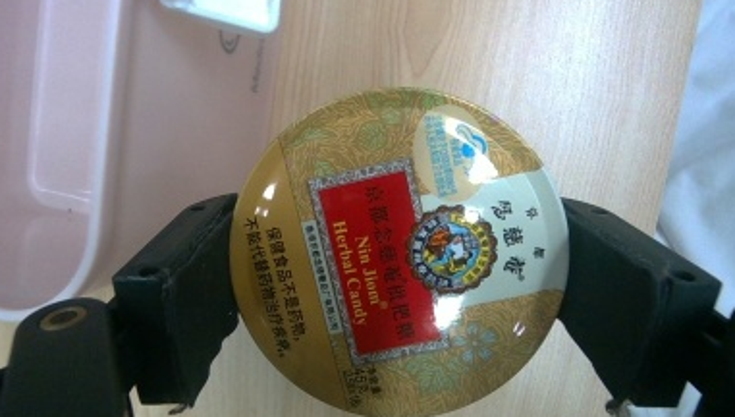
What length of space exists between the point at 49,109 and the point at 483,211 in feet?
0.858

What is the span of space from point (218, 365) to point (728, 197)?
12.03 inches

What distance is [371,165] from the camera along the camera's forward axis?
8.2cm

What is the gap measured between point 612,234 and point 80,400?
3.48 inches

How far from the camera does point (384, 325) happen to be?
86mm

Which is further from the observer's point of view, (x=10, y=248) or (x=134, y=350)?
(x=10, y=248)

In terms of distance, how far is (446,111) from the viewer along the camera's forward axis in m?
0.082

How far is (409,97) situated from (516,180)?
2.7 cm

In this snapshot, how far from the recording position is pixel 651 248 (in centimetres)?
7.6

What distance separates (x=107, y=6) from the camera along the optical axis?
0.747 ft

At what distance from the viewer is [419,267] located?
8.4 centimetres

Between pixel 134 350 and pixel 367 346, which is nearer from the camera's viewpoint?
pixel 134 350

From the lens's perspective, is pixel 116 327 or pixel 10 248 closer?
pixel 116 327

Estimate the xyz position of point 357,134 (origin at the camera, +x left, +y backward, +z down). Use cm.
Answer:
(0.2, -8.2, -1.4)

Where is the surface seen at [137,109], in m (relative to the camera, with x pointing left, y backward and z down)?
(0.062, -0.110, -0.027)

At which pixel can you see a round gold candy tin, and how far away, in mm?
[400, 253], 84 mm

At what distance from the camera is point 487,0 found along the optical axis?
0.688 ft

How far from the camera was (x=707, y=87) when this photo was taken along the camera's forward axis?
0.242m
